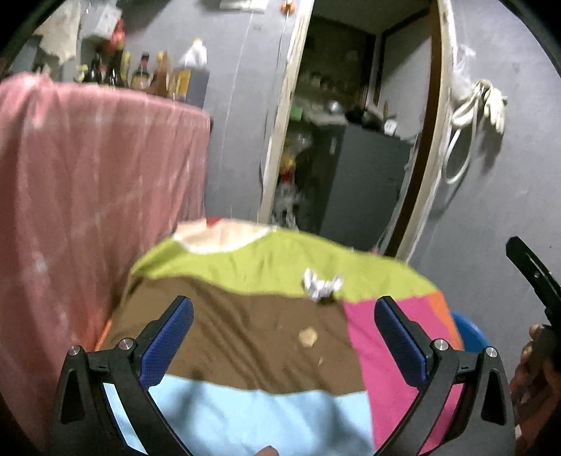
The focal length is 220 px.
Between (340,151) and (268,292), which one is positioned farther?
(340,151)

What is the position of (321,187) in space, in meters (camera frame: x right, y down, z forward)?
(0.244, -0.299, 1.280)

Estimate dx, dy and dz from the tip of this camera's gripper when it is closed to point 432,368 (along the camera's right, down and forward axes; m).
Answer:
(0.056, 0.014, -0.077)

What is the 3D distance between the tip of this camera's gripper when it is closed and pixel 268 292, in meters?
0.156

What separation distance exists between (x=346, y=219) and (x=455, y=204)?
2.112 ft

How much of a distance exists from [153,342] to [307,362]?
0.541 ft

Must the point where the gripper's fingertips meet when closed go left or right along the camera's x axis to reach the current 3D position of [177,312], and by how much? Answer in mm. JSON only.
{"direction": "left", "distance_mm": 50}

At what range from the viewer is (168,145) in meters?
0.321

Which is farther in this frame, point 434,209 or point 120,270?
point 434,209

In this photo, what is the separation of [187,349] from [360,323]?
204mm

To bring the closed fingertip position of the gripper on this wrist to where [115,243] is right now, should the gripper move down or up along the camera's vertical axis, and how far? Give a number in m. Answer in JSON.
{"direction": "up", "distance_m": 0.026}

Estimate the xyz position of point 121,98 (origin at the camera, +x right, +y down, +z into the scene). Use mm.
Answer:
(-183, -158, 155)

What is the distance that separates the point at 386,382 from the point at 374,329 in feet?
0.256

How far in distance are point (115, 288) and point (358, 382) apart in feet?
1.029

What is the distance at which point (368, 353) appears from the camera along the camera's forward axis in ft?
0.664

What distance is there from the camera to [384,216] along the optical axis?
125.5cm

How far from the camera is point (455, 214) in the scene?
74.6cm

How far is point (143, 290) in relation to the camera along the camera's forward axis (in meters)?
0.205

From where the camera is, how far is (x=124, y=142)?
19.1 centimetres

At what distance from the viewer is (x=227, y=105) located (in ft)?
1.969

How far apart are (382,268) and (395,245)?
763mm

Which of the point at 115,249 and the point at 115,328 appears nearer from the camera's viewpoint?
the point at 115,328

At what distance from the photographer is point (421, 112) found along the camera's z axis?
982 mm

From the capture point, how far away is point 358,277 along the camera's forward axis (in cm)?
34.0

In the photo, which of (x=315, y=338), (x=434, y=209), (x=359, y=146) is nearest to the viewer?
(x=315, y=338)

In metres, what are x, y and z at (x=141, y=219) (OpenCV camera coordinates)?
(-0.216, -0.027, 0.281)

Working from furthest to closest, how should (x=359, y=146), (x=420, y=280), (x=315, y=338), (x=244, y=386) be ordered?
(x=359, y=146)
(x=420, y=280)
(x=315, y=338)
(x=244, y=386)
